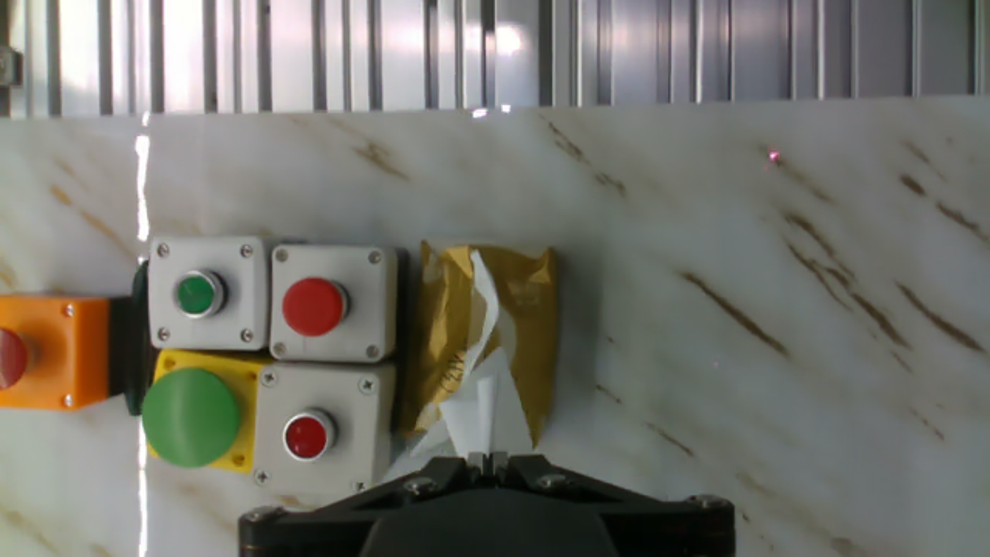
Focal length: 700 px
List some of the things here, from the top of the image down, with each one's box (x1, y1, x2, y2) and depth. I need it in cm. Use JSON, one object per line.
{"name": "gold tissue packet", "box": [399, 241, 557, 447], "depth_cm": 44.3}
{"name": "orange box red button", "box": [0, 296, 111, 410], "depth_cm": 43.9}

